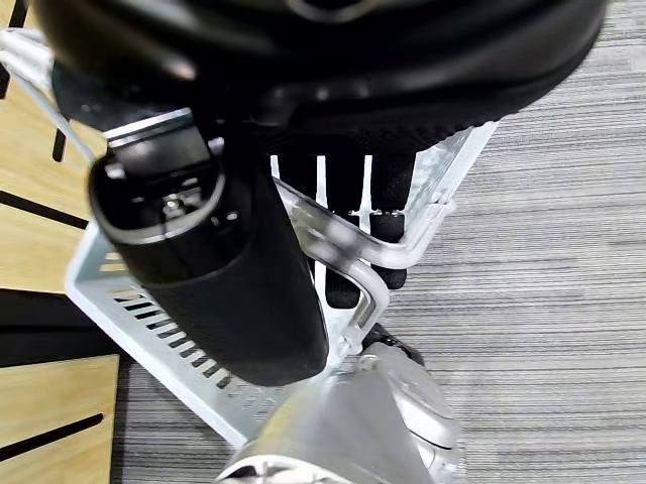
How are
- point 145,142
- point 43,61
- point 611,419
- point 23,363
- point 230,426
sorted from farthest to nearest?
point 611,419
point 23,363
point 230,426
point 43,61
point 145,142

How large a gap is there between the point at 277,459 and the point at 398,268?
77 mm

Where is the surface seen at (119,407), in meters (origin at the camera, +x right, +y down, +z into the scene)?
(-0.408, 0.319, 0.614)

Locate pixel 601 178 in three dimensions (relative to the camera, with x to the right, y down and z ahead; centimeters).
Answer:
(55.4, -14.1, 60.3)

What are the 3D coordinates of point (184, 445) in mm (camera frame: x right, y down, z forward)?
(-266, 378, 589)

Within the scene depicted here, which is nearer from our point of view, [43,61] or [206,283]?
[206,283]

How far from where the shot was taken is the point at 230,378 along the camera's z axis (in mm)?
287

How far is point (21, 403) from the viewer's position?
39.5 centimetres

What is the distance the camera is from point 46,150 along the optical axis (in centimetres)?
44.1

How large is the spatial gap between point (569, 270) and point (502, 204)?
0.173 m

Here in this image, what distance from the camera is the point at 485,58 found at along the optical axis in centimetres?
5.0

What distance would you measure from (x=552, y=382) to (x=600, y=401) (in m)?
0.081

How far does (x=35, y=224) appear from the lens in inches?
16.41

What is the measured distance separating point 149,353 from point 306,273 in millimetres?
265

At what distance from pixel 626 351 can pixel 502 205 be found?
334 millimetres

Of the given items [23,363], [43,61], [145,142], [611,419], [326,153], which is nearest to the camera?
[145,142]

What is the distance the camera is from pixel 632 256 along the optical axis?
566 mm

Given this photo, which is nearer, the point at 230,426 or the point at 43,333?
the point at 230,426

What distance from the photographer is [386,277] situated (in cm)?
12.0

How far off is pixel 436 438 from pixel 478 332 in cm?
36.4

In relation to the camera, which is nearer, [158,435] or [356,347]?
[356,347]

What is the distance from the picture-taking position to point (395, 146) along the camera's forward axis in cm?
7.2

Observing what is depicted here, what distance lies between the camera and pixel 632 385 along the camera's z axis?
20.52 inches
